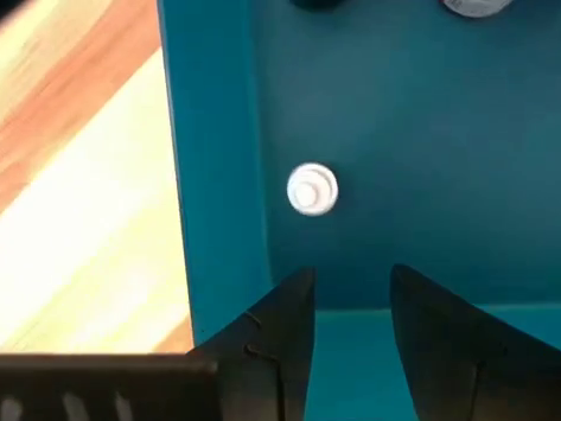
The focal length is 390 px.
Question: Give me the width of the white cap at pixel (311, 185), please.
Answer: 1.7 cm

